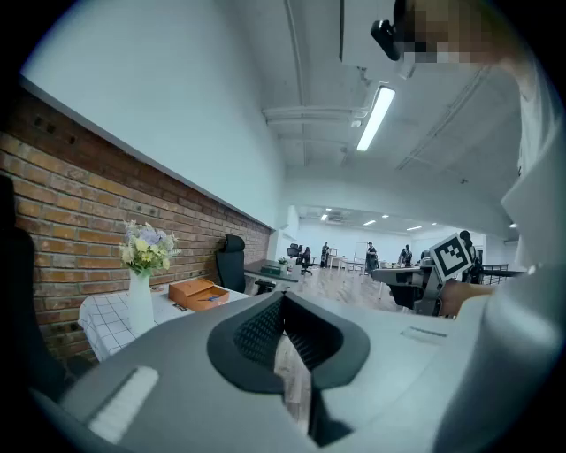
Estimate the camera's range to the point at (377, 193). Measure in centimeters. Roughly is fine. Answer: 282 centimeters
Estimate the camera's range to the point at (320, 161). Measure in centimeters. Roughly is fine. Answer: 316 centimeters
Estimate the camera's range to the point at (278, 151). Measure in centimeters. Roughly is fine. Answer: 242 centimeters
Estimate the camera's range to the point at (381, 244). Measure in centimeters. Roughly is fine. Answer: 484 centimeters
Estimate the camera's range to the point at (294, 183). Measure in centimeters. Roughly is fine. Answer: 318 centimeters
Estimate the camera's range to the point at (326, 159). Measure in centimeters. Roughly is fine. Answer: 303 centimeters
